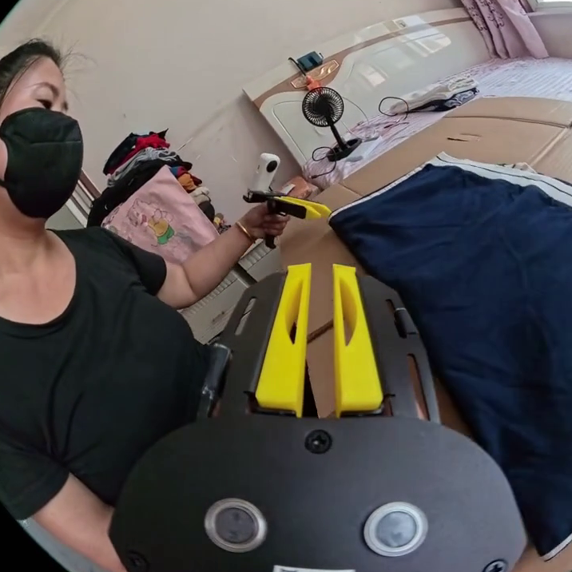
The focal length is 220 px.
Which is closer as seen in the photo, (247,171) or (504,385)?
(504,385)

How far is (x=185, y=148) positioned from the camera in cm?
174.4

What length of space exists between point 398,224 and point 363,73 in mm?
1870

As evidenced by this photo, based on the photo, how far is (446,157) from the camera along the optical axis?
1.639 feet

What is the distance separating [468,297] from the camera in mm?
253

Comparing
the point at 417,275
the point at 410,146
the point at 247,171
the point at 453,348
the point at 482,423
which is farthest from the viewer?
the point at 247,171

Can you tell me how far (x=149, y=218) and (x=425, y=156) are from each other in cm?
173.5

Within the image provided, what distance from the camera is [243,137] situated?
1.737 metres

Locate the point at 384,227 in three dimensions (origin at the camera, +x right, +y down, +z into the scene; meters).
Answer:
(0.229, -0.137, 0.475)

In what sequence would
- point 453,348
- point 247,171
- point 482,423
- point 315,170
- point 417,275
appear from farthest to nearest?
point 247,171 > point 315,170 > point 417,275 > point 453,348 > point 482,423

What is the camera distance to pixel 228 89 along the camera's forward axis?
1.482 meters

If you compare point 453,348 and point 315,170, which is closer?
point 453,348

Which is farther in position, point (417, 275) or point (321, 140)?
point (321, 140)

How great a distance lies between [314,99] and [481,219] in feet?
4.424

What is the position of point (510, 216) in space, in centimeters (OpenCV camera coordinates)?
(39.1, -11.8, 25.1)

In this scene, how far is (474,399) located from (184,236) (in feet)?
5.685

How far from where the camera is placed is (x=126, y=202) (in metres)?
1.408

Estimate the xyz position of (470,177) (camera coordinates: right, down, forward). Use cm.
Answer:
(44.1, -26.0, 38.0)

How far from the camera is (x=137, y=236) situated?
4.933 ft

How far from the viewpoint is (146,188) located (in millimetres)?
1365

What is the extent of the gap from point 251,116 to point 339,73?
2.819 ft

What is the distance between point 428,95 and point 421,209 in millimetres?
1297

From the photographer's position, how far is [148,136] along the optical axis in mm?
1373
